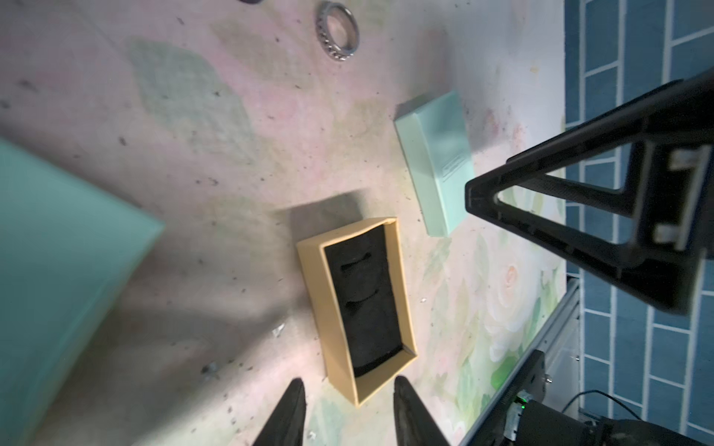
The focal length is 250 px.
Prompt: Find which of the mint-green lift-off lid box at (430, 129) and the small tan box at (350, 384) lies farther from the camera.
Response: the mint-green lift-off lid box

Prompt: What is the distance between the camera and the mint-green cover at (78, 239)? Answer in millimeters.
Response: 59mm

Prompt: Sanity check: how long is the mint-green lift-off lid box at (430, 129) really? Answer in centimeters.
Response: 7.8cm

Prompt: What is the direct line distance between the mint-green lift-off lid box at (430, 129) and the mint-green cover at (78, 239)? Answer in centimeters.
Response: 15.7cm

